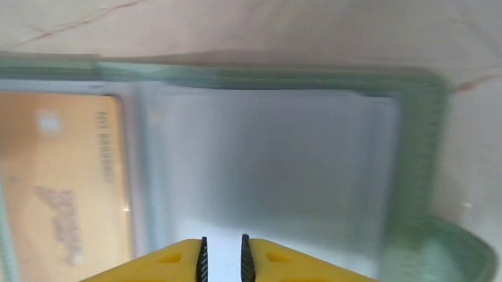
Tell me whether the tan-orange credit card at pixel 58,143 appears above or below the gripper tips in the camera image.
above
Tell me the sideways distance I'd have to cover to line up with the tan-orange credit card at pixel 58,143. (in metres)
0.061 left
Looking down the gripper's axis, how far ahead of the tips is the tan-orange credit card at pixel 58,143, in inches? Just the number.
1.8
